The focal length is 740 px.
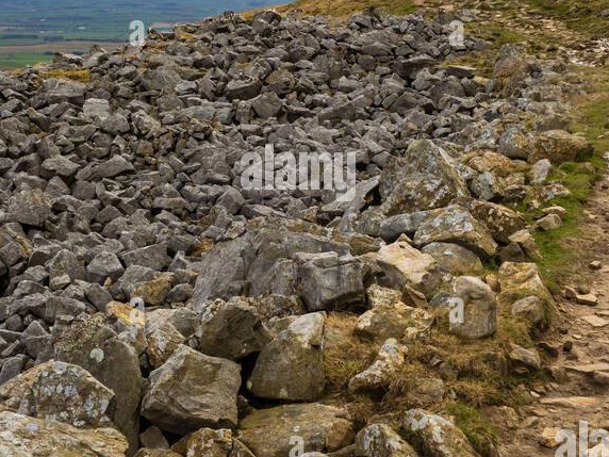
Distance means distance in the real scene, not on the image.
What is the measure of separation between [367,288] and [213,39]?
2645 centimetres

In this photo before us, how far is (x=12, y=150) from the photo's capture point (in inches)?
943

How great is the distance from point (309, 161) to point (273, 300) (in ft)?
39.9

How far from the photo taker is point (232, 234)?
1828 centimetres

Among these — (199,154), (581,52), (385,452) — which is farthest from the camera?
(581,52)

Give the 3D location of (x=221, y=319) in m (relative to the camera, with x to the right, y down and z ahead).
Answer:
(-1.09, 1.19, 9.74)

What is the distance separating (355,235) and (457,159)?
5.76 m

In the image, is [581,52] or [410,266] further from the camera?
[581,52]

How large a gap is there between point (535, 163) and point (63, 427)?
15.1 metres

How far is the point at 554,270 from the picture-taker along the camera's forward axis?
535 inches

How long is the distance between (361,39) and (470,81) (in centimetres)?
686

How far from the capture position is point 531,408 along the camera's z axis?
990cm

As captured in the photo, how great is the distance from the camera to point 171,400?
8684mm

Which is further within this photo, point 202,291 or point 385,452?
point 202,291

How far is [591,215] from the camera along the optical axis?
53.4 ft

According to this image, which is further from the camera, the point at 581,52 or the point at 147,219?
the point at 581,52

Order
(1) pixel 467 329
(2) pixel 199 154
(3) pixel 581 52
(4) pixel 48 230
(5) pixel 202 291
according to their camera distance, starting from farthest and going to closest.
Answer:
(3) pixel 581 52, (2) pixel 199 154, (4) pixel 48 230, (5) pixel 202 291, (1) pixel 467 329

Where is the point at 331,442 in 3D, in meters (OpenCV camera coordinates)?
(0.32, 2.49, 8.63)

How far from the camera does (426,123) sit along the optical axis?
2634cm

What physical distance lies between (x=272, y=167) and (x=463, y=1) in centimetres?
3173

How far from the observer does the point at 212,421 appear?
8.71 metres

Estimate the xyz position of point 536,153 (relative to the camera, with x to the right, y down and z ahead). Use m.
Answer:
(6.27, -2.03, 20.07)

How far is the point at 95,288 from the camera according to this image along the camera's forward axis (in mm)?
15505
